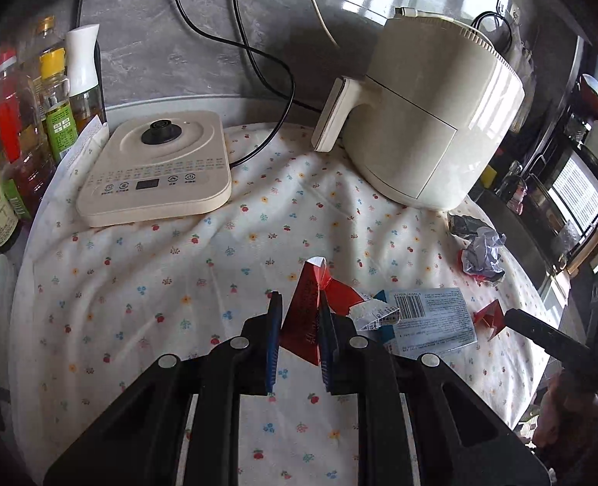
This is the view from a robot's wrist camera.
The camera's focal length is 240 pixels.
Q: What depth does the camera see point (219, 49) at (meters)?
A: 0.253 m
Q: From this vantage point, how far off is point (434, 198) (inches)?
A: 11.1 in
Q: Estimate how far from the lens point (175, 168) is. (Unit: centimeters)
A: 21.2 cm
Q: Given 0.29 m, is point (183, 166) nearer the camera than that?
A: yes
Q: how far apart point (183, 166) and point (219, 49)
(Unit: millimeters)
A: 216 mm
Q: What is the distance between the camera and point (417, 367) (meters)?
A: 0.061 m
